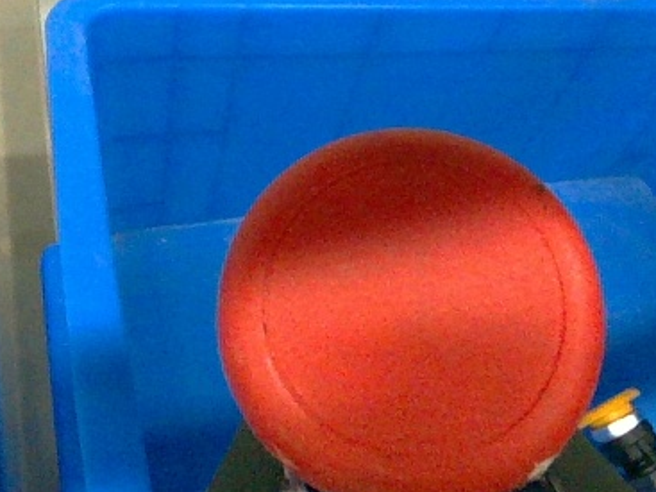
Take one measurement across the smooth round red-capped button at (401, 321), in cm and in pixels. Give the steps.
Real span ≈ 3.6 cm
Edges: (220, 321), (603, 321)
Span in pixels = 603 - 220 = 383 px
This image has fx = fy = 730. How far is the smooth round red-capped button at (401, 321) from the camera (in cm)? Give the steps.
Depth = focal length * real span / span in pixels = 730 * 3.6 / 383 = 6.9 cm
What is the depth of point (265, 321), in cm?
6.6
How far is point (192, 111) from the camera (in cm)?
34.6
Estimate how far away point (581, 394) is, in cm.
6.6
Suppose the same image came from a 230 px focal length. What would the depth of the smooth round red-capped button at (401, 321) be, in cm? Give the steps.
Depth = focal length * real span / span in pixels = 230 * 3.6 / 383 = 2.2 cm
